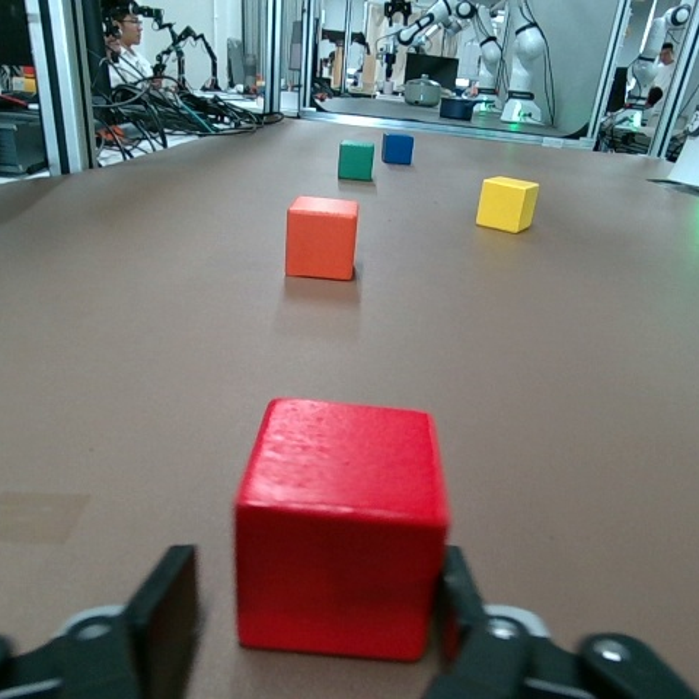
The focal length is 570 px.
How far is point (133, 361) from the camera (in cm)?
27.9
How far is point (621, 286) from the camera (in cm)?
47.1
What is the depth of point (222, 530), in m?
0.184
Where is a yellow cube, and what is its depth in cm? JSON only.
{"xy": [508, 200], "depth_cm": 59.8}
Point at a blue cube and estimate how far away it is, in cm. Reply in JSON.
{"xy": [398, 144], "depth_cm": 102.8}
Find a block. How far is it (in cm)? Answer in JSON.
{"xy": [340, 501], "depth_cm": 13.1}
